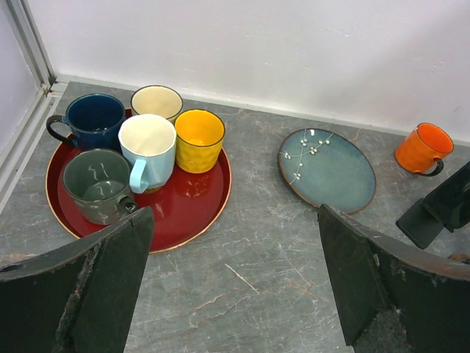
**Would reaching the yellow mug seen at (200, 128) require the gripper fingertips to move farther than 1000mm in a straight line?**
no

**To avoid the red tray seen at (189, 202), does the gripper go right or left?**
right

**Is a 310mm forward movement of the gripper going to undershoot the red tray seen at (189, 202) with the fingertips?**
no

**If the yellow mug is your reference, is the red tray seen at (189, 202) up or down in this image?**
down

